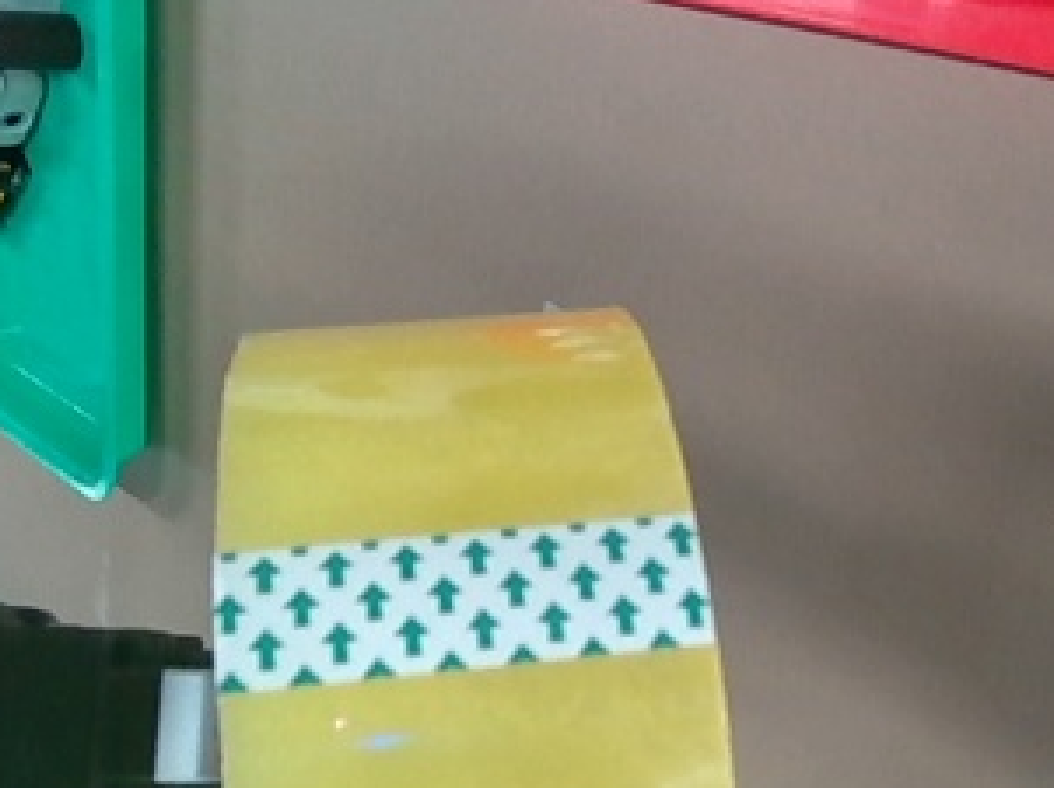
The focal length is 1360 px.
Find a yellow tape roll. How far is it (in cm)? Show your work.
Position in the image: (470, 677)
Edge pixels: (230, 776), (726, 735)
Span in pixels = √((726 - 230)² + (776 - 735)²) = 498 px
Real span ≈ 4.5 cm
Distance = focal length · real span / span in pixels = 1360 · 4.5 / 498 = 12.3 cm
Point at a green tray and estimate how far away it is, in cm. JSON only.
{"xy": [33, 309], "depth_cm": 81.0}
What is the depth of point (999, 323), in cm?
36.4
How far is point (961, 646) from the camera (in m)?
0.390
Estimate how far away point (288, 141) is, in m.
0.592
